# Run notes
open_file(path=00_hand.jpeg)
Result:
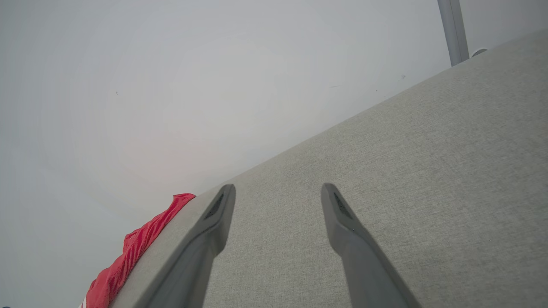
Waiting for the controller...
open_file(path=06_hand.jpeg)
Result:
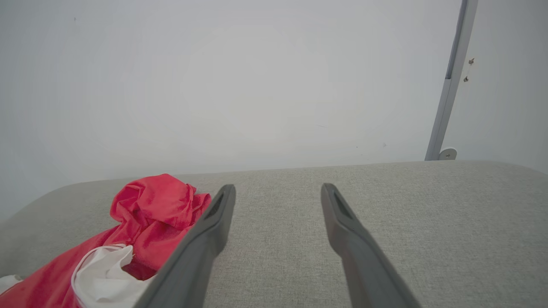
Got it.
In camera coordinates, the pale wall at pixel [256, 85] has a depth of 19.1 in.
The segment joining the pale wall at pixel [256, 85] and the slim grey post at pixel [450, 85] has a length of 18.2 in.
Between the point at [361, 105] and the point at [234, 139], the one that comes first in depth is the point at [361, 105].
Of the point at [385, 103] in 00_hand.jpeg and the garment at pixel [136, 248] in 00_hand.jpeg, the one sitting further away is the garment at pixel [136, 248] in 00_hand.jpeg.
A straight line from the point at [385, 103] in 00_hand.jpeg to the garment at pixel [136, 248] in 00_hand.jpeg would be 25.0 in long.
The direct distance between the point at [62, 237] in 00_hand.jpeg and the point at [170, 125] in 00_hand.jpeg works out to 26.5 in.
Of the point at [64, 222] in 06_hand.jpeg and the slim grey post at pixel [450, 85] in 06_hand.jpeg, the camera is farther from the slim grey post at pixel [450, 85] in 06_hand.jpeg.
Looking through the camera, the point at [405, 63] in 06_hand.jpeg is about 16.9 in away.
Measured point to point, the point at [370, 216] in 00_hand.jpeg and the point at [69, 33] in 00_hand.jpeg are 30.9 in apart.
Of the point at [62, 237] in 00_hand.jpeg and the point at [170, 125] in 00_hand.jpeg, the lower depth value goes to the point at [170, 125] in 00_hand.jpeg.
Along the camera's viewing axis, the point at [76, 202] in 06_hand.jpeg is 17.4 in out.
